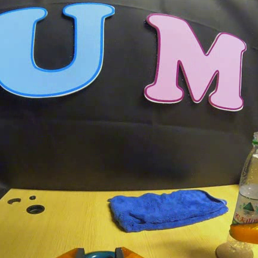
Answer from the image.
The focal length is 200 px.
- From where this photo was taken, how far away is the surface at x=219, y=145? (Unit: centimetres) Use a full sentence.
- The surface at x=219, y=145 appears at a camera distance of 59.8 cm.
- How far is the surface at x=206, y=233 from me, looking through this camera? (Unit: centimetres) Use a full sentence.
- The camera sees the surface at x=206, y=233 at a depth of 38.3 cm.
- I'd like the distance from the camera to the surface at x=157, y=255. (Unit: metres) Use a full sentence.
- The distance between the lens and the surface at x=157, y=255 is 0.306 m.
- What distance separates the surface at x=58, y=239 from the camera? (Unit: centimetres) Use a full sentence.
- From the viewpoint of this photo, the surface at x=58, y=239 is 33.5 cm away.
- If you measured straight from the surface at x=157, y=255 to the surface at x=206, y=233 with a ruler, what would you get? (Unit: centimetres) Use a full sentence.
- The 3D distance between the surface at x=157, y=255 and the surface at x=206, y=233 comes to 15.5 cm.
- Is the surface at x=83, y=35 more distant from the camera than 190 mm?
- Yes
